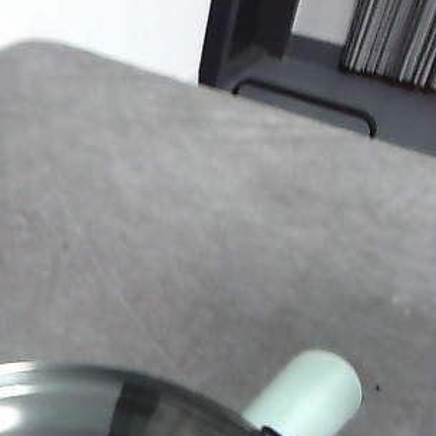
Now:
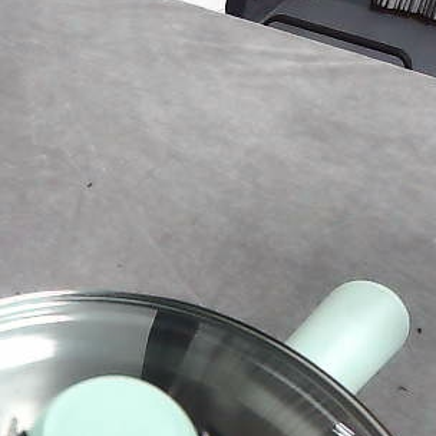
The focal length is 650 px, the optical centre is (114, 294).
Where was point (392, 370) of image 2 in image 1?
[351, 427]
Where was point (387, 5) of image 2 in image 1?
[355, 66]
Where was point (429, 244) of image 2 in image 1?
[387, 305]
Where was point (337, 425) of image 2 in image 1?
out of view
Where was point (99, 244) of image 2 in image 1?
[73, 304]
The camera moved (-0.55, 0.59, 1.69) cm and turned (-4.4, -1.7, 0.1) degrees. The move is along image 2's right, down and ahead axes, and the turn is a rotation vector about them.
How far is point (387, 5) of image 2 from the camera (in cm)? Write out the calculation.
Match in image 1: (355, 66)
Lens distortion: small
With the camera's turn undone = (355, 66) rotated by (4.4, 1.7, -0.1) degrees = (385, 5)
Parallax in x = 385 - 387 = -2 px, too small to triangulate
Depth by eye ≈ 287.6 cm
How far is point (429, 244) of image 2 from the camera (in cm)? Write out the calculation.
Match in image 1: (387, 305)
Lens distortion: small
With the camera's turn undone = (387, 305) rotated by (4.4, 1.7, -0.1) degrees = (410, 254)
Parallax in x = 410 - 429 = -19 px
Pixels from centre = 410 - 114 = 296 px
Depth = (focal length · move right - pixels from centre · move ahead) / parallax = (650 · (-0.55) - 296 · 1.69) / (-19) = (-357.5 - 500.24) / (-19) = -857.74 / (-19) = 45.1 cm
